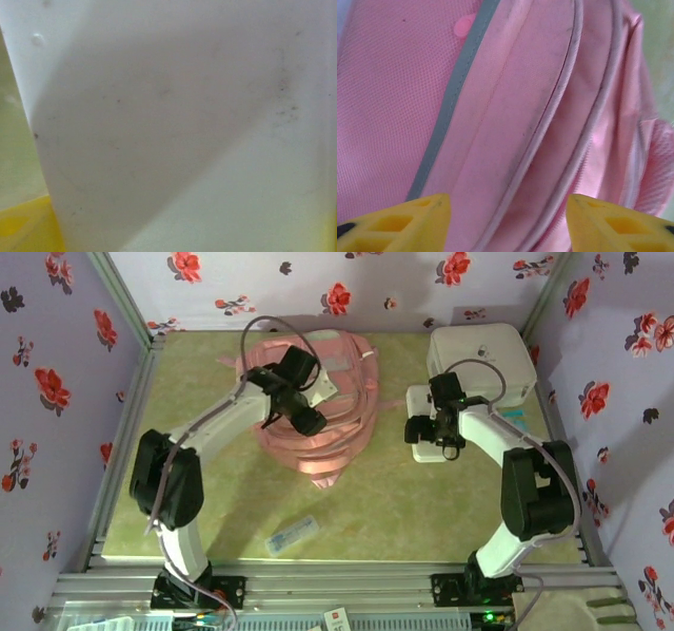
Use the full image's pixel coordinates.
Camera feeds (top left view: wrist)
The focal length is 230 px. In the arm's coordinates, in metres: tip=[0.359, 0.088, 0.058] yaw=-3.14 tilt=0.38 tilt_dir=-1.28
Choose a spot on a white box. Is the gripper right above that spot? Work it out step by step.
White box: at (190, 108)
Where the gripper would land: (195, 199)
Error right in the image ≈ 0.002 m
Error up in the image ≈ 0.038 m
Image right, in the arm's axes = (cos(yaw), sin(yaw)) = (cos(-3.14), sin(-3.14)) = (-1.000, -0.002)
Image up, in the arm's axes = (-sin(yaw), cos(yaw)) = (0.002, -1.000)
Move = error right × image right + error up × image up = 0.002 × (-1.000, -0.002) + 0.038 × (0.002, -1.000) = (-0.002, -0.038) m
New position = tip + move = (0.359, 0.088) + (-0.002, -0.038) = (0.357, 0.050) m
Length of the move = √((-0.002)² + (-0.038)²) = 0.038 m
Lined up (within 0.02 m)? 0.038 ≥ 0.02, so no
